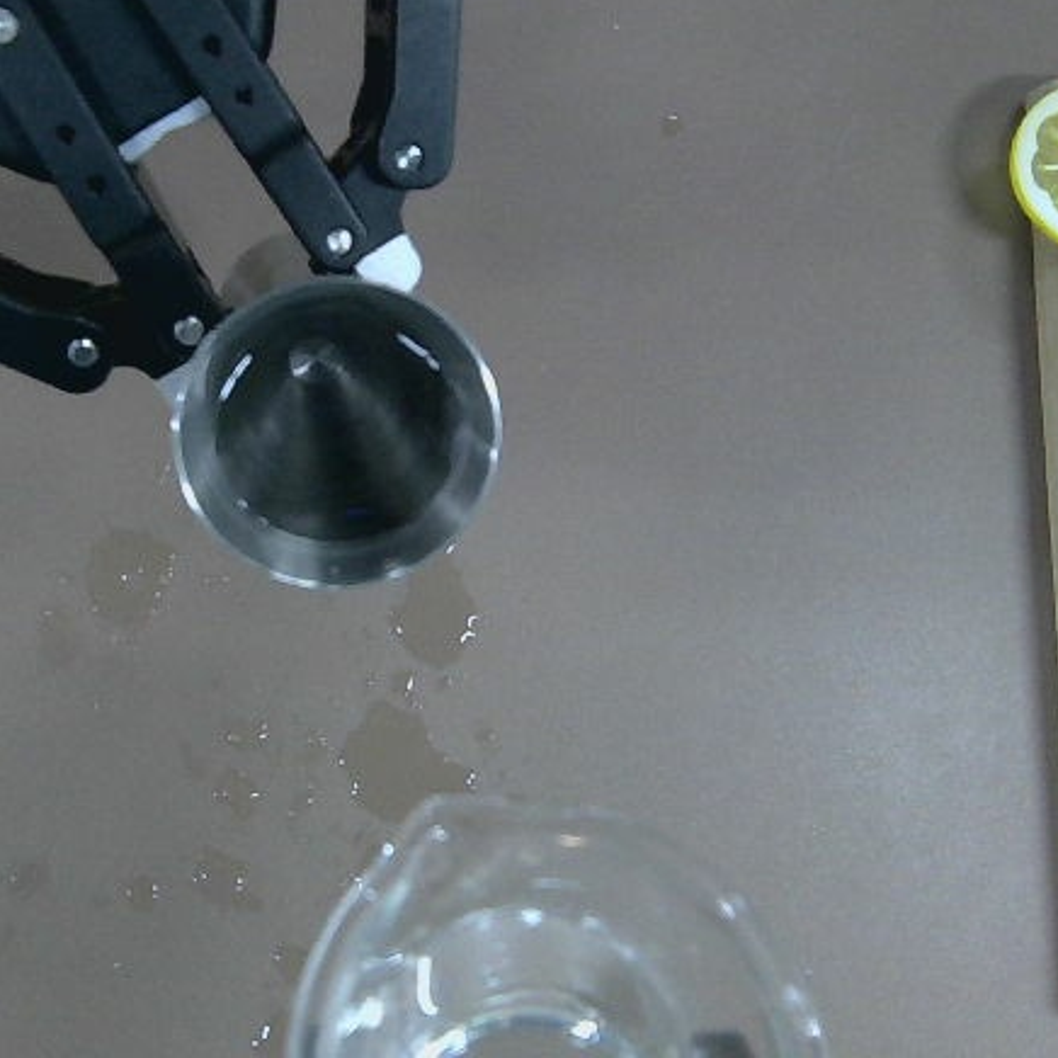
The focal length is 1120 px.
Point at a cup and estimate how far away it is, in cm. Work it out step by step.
Position in the image: (530, 899)
Edges: (326, 926), (755, 926)
Size in pixels = 755 − 326 = 429 px
Actual size ≈ 14.7 cm
Depth = focal length × actual size ÷ size in pixels = 1120 × 14.7 ÷ 429 = 38.4 cm
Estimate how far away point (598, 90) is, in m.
0.38
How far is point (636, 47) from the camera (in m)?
0.38
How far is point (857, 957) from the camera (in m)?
0.39
